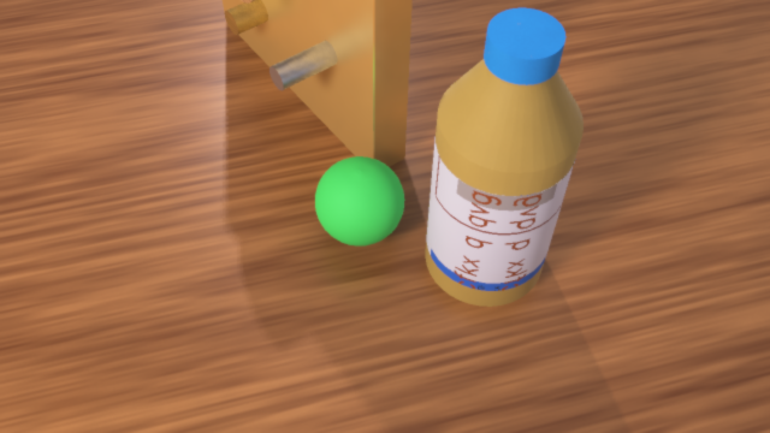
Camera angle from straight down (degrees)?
37
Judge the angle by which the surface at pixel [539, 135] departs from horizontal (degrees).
59
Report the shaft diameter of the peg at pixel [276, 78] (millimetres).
14
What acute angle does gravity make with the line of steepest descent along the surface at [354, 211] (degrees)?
39
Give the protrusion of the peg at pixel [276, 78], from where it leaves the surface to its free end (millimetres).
34
